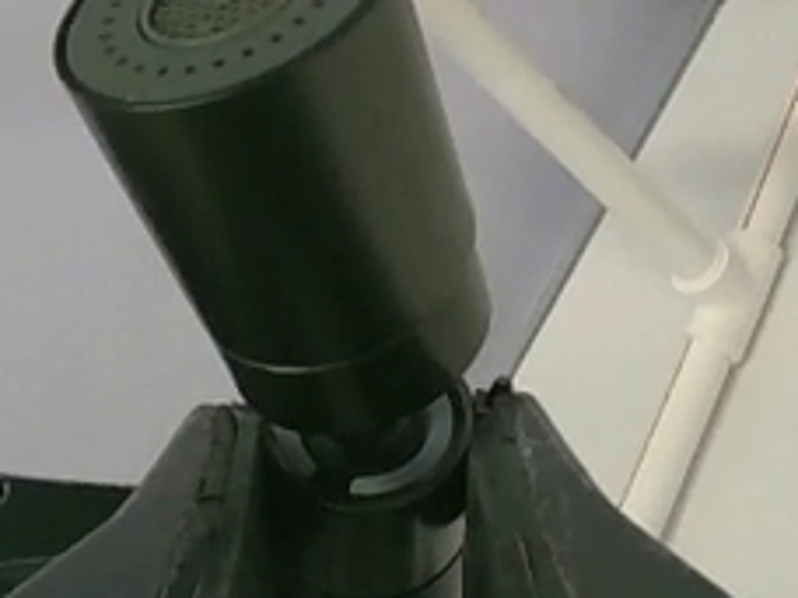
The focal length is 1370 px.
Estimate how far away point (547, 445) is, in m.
0.12
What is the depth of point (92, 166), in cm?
74.6
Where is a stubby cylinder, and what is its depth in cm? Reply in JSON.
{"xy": [243, 64], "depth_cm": 10.1}
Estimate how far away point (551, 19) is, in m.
0.92
